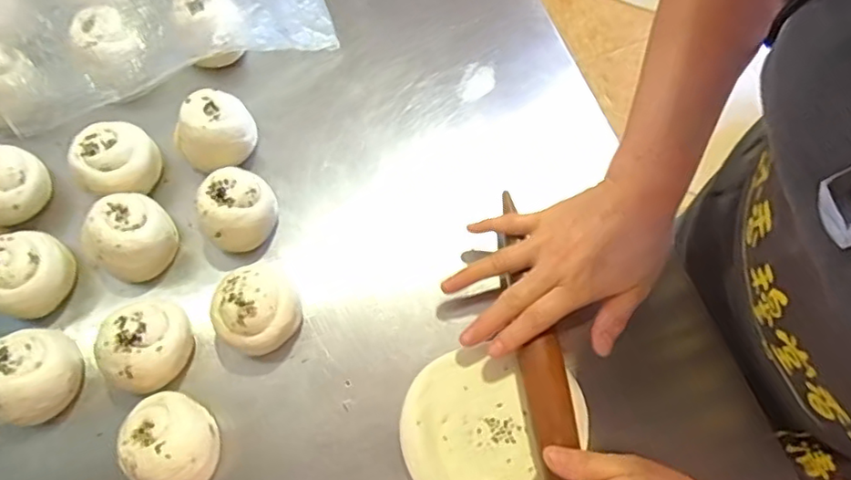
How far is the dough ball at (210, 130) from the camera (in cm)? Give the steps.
Opposite edges: (208, 87), (208, 173)
True size: about 7.2 cm
Size in pixels = 173 - 87 = 86 px
Focal length: about 600 px
Distance = focal length * true size / size in pixels = 600 * 7.2 / 86 = 50.2 cm
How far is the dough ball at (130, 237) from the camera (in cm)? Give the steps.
Opposite edges: (80, 239), (179, 239)
True size: about 7.9 cm
Size in pixels = 179 - 80 = 99 px
Distance = focal length * true size / size in pixels = 600 * 7.9 / 99 = 47.9 cm
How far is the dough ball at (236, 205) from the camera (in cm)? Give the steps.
Opposite edges: (236, 166), (236, 253)
True size: about 7.0 cm
Size in pixels = 253 - 166 = 87 px
Distance = focal length * true size / size in pixels = 600 * 7.0 / 87 = 48.3 cm
